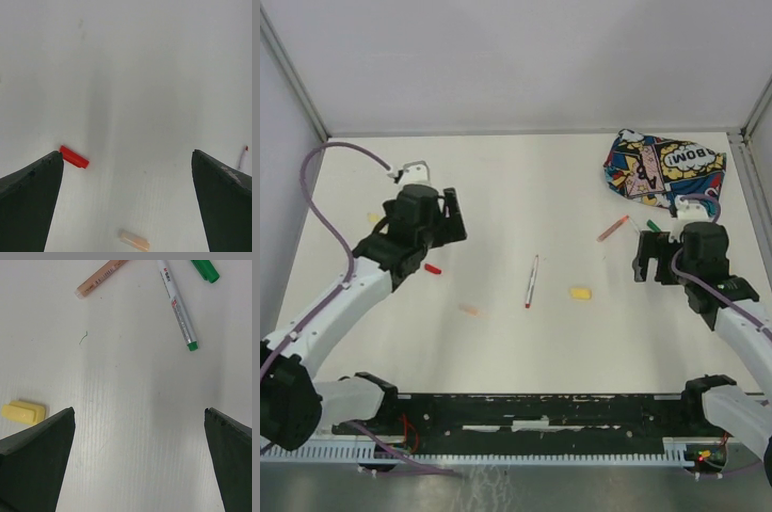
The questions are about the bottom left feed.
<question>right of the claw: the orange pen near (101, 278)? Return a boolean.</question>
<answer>False</answer>
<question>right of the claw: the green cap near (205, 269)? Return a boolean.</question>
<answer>True</answer>
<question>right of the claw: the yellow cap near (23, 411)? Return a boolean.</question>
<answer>False</answer>
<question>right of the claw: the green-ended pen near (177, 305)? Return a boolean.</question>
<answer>True</answer>
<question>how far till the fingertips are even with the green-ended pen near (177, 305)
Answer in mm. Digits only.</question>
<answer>132</answer>
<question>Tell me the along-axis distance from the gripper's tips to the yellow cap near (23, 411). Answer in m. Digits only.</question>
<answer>0.054</answer>
